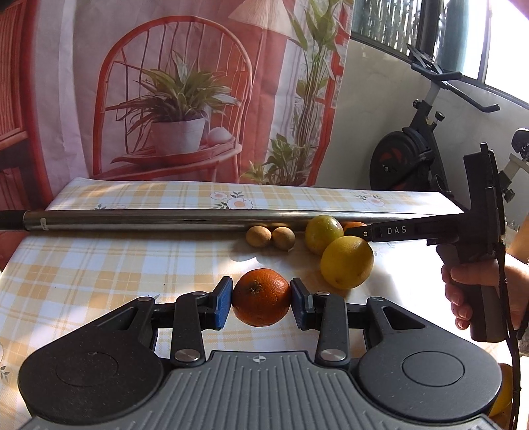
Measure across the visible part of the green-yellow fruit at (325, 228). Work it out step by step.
True span ≈ 4.6 cm
Endpoints: (306, 246), (336, 219)
Apparent span = sqrt((336 - 306)^2 + (246 - 219)^2) = 40 px
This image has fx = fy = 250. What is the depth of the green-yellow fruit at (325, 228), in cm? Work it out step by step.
Depth = focal length * true span / apparent span = 250 * 4.6 / 40 = 28.8 cm
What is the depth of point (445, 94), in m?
0.954
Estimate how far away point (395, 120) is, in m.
1.340
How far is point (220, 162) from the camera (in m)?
0.669
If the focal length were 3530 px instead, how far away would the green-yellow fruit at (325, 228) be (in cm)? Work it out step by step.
Depth = focal length * true span / apparent span = 3530 * 4.6 / 40 = 405.9 cm
